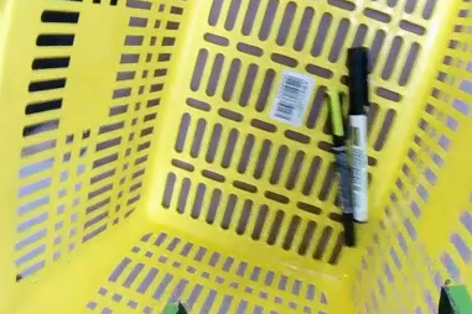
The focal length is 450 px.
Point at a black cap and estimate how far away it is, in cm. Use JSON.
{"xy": [358, 53], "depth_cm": 31.1}
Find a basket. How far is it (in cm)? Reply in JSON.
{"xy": [138, 177], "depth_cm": 34.9}
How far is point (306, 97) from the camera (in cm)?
33.5
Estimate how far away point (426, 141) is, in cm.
29.1
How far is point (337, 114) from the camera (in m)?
0.33
